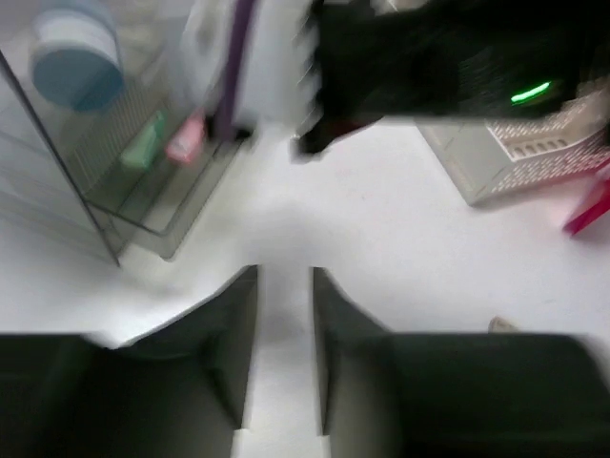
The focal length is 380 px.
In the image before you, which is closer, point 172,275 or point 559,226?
point 172,275

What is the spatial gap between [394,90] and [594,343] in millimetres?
429

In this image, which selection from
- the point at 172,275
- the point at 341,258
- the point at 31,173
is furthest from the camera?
the point at 341,258

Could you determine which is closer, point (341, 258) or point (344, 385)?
point (344, 385)

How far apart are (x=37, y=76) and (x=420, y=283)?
40.2cm

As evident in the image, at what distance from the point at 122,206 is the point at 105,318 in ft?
0.355

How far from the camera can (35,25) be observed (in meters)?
0.283

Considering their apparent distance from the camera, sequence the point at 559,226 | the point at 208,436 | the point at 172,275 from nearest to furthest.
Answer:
the point at 208,436 < the point at 172,275 < the point at 559,226

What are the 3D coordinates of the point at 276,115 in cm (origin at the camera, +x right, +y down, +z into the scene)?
(-1.1, -6.0, 19.2)

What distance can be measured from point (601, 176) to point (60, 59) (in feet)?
2.327

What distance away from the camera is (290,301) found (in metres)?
0.384

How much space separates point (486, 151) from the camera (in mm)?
451

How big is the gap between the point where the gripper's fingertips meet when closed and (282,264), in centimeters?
25.5

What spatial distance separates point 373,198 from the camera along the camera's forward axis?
47.0 cm

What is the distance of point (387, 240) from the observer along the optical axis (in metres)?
0.442

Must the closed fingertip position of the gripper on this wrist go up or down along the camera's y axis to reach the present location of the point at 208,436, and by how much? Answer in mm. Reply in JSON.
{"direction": "down", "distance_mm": 24}

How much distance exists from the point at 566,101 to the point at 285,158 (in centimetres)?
35.2

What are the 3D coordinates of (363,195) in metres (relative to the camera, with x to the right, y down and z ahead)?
(0.083, -0.047, 0.471)

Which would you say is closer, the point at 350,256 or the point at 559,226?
the point at 350,256

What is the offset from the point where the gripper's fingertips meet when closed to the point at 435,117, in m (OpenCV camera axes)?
(0.071, -0.071, 0.028)

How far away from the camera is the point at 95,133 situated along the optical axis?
30.8 centimetres

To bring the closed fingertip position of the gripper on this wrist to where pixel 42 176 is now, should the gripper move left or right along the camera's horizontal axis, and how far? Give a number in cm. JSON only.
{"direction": "left", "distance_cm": 17.8}

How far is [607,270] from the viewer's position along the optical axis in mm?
480

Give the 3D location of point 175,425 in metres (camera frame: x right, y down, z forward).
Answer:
(-0.020, 0.031, 0.061)

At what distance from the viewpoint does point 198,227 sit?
409 millimetres

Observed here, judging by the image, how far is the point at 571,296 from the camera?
0.449 meters

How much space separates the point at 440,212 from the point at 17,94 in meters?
0.440
